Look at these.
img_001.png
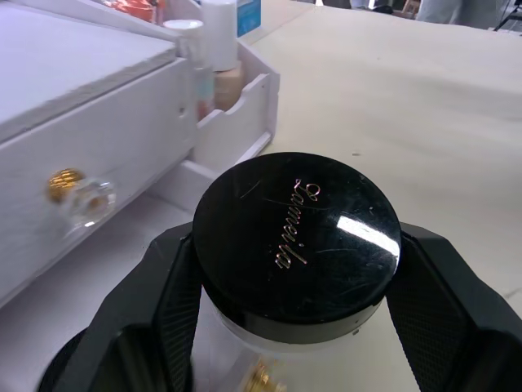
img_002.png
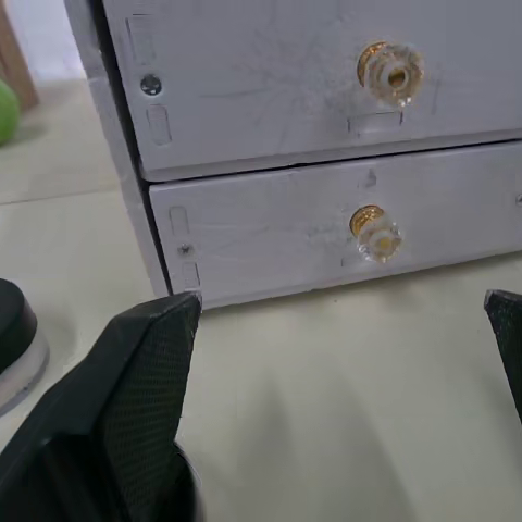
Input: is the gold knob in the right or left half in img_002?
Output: Right.
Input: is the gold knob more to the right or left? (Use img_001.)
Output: Left.
